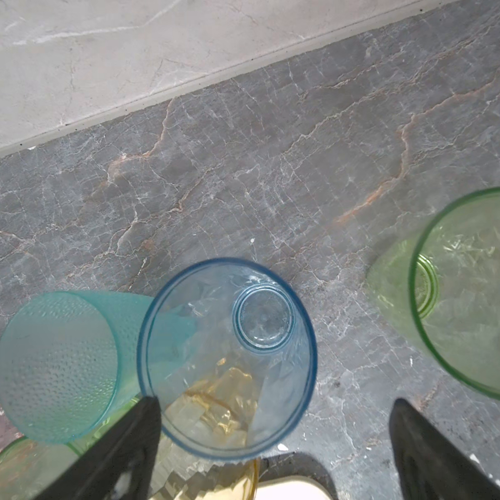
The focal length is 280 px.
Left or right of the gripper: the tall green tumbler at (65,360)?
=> Left.
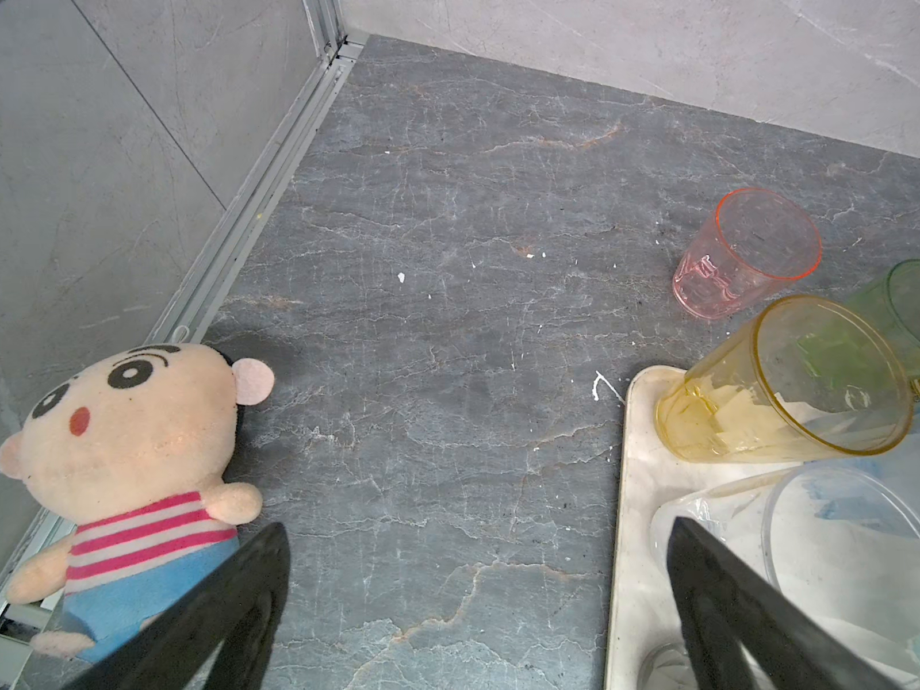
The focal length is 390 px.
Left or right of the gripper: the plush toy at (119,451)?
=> Left.
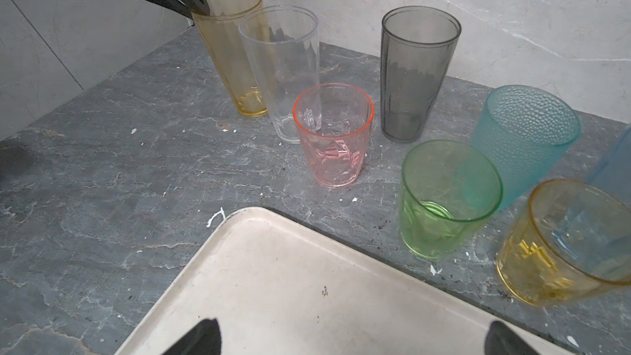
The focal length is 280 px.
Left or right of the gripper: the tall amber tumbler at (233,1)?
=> Left.
